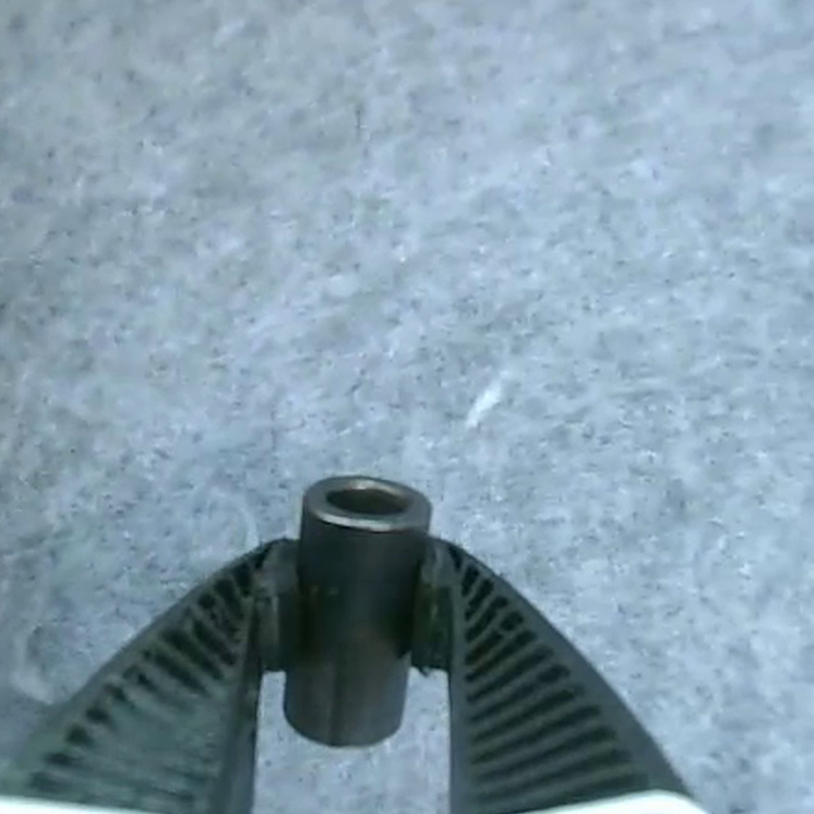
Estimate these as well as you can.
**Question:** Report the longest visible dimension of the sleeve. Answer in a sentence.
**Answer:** Taking its longest dimension, the sleeve measures about 39 millimeters.

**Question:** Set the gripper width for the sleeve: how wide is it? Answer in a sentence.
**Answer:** The real-world width of the sleeve is close to 17 millimeters.

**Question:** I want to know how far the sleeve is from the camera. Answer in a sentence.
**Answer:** The sleeve appears at a camera distance of 117 millimeters.

